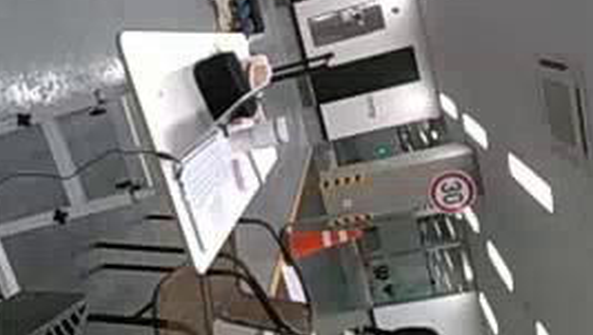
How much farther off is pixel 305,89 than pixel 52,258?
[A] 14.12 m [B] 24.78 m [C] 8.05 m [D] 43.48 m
C
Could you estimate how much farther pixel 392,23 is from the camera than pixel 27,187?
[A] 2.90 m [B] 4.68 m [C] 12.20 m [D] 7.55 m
D
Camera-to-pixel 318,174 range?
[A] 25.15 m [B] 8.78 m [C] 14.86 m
B
